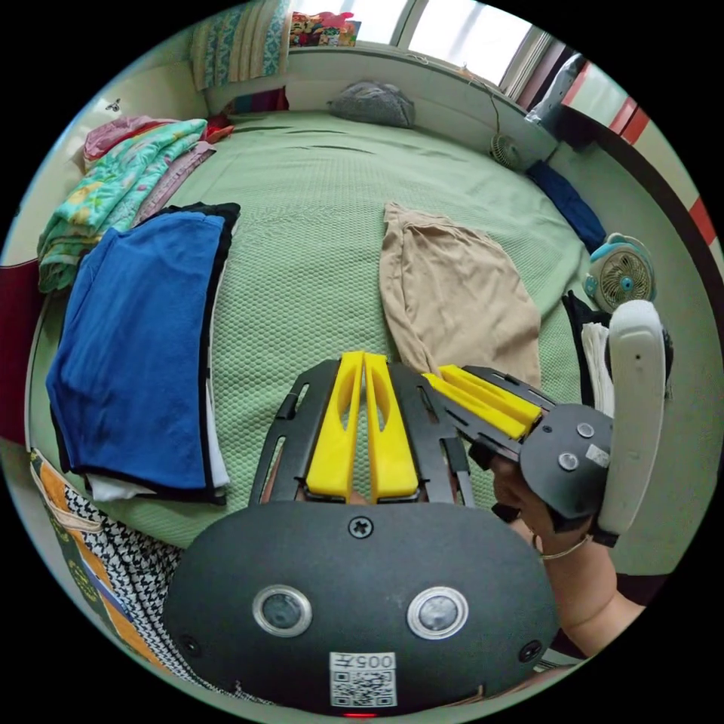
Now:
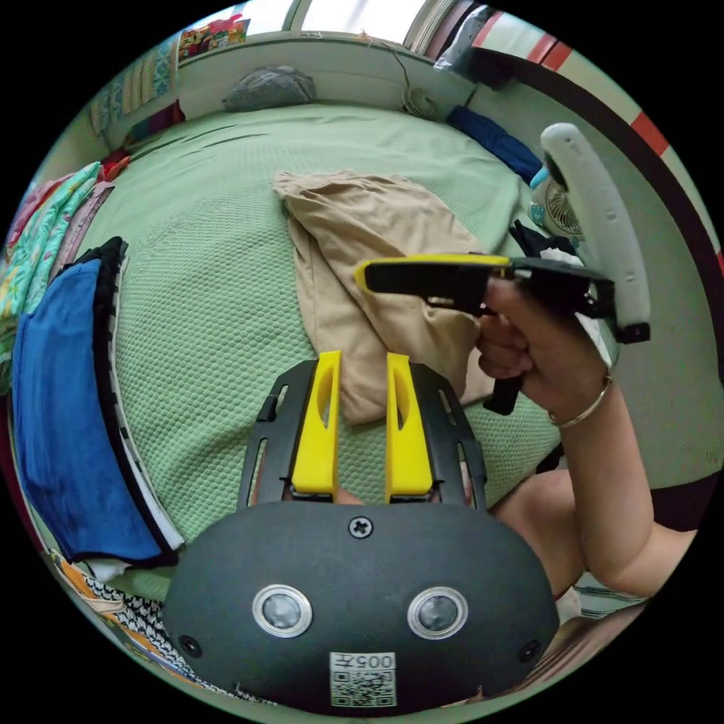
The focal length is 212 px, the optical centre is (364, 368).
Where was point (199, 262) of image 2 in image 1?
[315, 258]
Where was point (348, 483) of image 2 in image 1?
hidden
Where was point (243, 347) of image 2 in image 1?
[344, 338]
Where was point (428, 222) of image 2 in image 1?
[499, 279]
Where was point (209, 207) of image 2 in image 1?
[324, 211]
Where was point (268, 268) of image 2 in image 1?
[374, 283]
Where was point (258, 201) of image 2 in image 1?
[368, 221]
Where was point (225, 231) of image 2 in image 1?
[340, 239]
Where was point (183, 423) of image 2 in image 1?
[274, 381]
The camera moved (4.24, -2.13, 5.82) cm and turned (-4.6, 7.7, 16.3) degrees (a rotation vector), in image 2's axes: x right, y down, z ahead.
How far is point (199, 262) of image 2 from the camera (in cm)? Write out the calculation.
In image 1: (315, 258)
Lens distortion: too large to triangulate
Depth ≈ 17.4 cm
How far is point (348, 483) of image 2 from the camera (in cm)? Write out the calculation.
In image 1: hidden, so can't triangulate
Depth ≈ 17.5 cm
